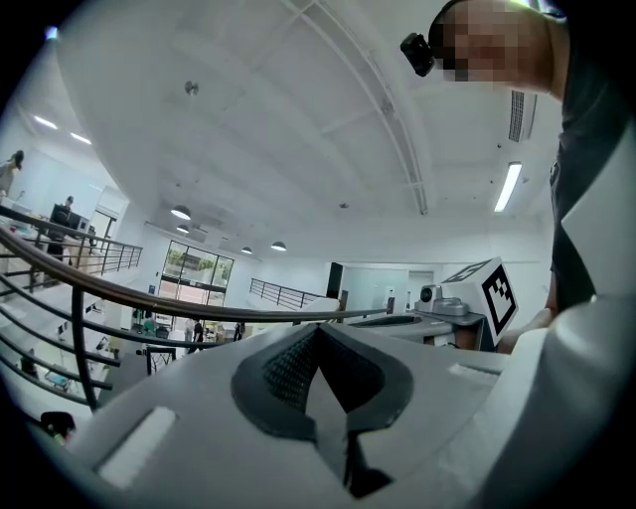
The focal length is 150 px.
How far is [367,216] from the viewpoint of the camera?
4325mm

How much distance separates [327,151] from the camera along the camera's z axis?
97.92 inches

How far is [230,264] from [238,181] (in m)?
4.359

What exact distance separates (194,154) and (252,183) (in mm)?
1631

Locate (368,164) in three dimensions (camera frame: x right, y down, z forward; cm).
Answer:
(96.1, -167.9, 258.7)

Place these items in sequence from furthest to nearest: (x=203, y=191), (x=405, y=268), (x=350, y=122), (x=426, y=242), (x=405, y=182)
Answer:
(x=405, y=268) > (x=203, y=191) > (x=426, y=242) > (x=405, y=182) > (x=350, y=122)

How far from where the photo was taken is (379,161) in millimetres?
2445

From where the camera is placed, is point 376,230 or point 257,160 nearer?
point 257,160

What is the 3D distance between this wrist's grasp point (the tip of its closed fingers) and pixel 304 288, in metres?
5.469

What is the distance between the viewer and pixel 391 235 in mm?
3787

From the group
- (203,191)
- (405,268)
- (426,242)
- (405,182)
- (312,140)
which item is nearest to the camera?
(312,140)

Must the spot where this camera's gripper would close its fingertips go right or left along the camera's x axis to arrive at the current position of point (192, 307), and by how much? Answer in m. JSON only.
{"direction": "left", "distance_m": 0.647}

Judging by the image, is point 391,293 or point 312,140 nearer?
point 312,140

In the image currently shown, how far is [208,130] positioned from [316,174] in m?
2.435

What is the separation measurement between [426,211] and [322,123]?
294.4 centimetres

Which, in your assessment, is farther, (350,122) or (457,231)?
(457,231)

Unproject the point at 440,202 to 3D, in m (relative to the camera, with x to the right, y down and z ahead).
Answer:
(2.804, -1.123, 2.789)

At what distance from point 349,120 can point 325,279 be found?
173.68 inches

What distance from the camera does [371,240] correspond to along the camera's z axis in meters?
4.101

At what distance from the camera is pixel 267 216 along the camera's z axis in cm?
510.5

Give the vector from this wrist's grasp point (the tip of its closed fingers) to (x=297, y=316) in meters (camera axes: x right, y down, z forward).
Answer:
(-0.174, 0.470, 1.020)

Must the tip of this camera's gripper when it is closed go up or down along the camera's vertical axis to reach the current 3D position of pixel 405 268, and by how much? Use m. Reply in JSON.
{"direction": "down", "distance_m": 0.559}

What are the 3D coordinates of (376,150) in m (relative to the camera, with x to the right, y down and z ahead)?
(1.007, -1.761, 2.238)

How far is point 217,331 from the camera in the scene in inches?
202.93

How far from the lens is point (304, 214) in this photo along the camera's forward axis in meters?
4.816

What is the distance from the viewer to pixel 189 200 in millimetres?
4121

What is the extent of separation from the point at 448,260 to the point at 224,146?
18.144 ft
